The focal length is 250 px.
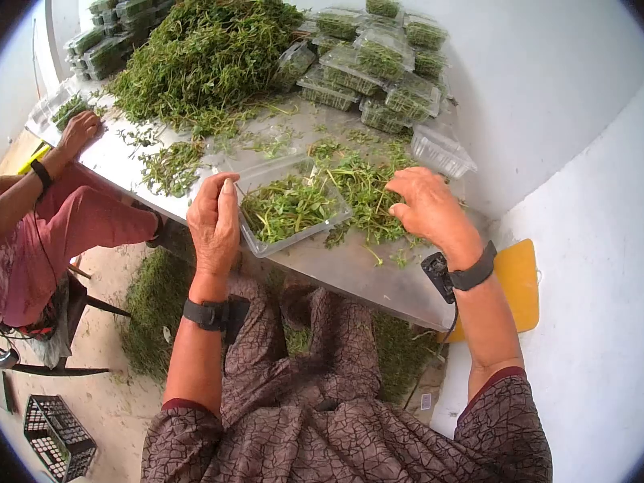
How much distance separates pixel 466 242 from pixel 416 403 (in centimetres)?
99.9

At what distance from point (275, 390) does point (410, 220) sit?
336 mm

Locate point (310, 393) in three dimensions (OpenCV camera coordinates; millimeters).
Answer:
(-20, 240, 338)

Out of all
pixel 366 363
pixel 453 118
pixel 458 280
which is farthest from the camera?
pixel 453 118

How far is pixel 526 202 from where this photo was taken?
0.791 meters

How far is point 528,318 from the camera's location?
0.583 metres

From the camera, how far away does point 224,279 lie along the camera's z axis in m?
0.273

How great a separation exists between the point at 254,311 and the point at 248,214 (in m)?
0.243

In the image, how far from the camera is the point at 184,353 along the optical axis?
235 millimetres

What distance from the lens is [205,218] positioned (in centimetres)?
25.0

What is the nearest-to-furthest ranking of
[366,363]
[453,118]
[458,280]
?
[458,280] < [366,363] < [453,118]

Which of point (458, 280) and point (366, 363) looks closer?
point (458, 280)

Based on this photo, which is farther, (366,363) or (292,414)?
(366,363)

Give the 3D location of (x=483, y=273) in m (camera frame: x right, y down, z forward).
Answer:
(0.183, 0.037, 0.237)

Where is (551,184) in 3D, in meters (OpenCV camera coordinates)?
(0.903, -0.226, 0.641)

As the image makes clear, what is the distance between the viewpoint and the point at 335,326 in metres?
0.465

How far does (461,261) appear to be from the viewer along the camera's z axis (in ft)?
0.788

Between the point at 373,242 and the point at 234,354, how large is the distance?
1.079 ft

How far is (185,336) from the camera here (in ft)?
0.798

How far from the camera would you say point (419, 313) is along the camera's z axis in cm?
32.5

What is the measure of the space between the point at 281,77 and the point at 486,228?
1.083 m

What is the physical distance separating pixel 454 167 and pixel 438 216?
24.1 cm
